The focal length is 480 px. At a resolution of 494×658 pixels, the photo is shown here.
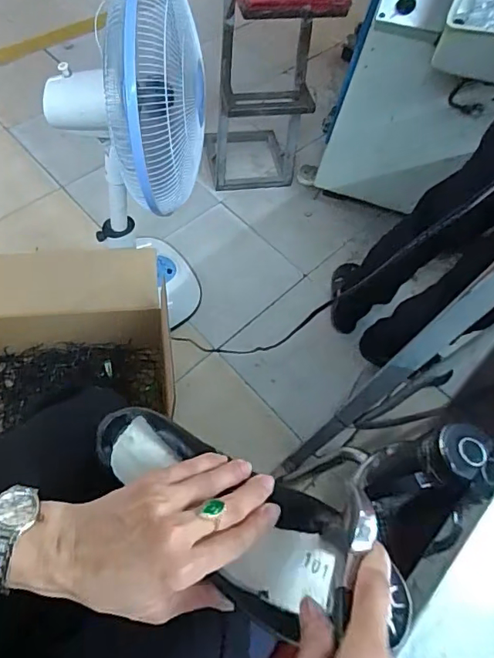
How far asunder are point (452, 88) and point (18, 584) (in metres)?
1.33

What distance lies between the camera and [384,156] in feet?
4.78

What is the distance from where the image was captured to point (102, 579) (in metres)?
0.31

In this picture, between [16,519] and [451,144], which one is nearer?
[16,519]

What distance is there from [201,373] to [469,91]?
1.01 m

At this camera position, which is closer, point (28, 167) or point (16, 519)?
point (16, 519)

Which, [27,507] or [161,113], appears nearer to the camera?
[27,507]

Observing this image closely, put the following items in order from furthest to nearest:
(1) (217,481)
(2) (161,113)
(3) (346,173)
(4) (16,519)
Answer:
(3) (346,173) > (2) (161,113) > (1) (217,481) > (4) (16,519)

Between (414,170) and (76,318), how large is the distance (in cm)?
107.7

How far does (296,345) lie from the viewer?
141.9 cm

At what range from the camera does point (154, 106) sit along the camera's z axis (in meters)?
0.83

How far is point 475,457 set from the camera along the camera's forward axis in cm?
62.8

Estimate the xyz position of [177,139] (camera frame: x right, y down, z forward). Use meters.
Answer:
(-0.138, -0.365, 0.847)

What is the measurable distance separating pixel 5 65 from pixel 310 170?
1457 millimetres

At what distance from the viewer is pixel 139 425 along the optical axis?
384 millimetres

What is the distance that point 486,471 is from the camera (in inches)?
24.48

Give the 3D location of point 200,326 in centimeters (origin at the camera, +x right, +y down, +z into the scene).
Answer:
(-15.6, -2.5, 145.4)

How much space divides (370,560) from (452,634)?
21.1 centimetres

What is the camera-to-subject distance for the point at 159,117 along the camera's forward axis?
0.84m

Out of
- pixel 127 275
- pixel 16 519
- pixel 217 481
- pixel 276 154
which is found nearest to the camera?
pixel 16 519

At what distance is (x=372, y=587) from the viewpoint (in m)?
0.33

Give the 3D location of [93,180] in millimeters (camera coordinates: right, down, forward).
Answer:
(-557, -533, 1573)

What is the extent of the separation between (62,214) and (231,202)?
0.60 m
